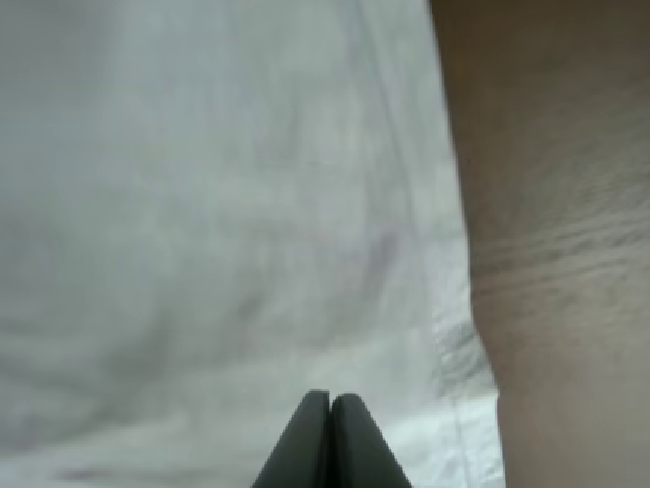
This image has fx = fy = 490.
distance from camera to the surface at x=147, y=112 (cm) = 17.8
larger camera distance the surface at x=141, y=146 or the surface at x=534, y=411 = surface at x=534, y=411
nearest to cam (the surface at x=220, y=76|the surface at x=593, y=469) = surface at x=220, y=76
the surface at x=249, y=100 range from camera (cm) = 17.4
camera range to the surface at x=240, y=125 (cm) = 17.9
